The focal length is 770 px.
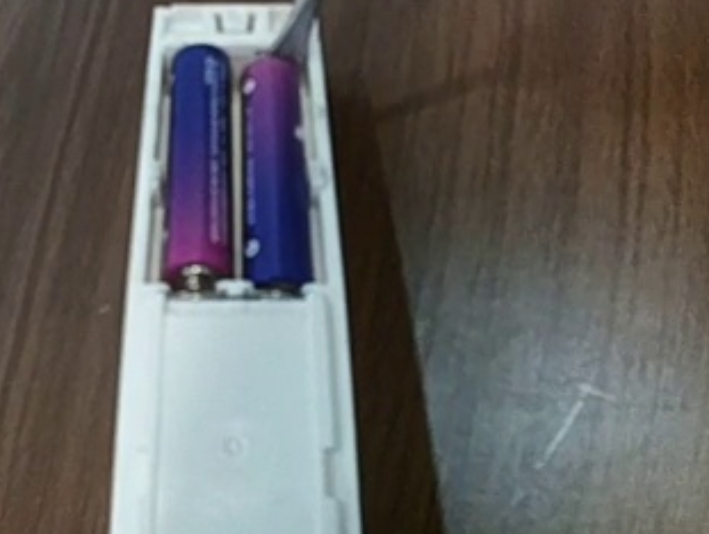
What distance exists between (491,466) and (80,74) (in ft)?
0.455

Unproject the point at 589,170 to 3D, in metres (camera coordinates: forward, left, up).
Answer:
(0.120, -0.038, 0.015)

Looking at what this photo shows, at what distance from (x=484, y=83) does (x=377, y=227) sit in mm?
32

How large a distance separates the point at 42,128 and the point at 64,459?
8.6 cm

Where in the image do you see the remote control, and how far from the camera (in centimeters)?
[233, 478], 8.7 centimeters

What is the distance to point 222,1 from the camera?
169 mm

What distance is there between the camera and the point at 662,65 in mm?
120

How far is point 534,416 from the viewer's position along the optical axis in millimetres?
111

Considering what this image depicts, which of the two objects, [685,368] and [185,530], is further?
[685,368]

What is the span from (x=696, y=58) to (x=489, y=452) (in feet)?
0.235

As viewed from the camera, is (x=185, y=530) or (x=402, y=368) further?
(x=402, y=368)

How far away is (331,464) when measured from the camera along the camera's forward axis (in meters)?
0.089

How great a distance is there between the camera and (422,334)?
0.122 metres

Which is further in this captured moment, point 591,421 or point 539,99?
point 539,99

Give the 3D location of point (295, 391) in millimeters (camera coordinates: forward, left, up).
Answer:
(93, 7, -15)

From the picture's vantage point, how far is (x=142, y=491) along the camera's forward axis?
0.084 metres

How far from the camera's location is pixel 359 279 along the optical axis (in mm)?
130

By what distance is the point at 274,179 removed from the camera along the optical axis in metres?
0.109
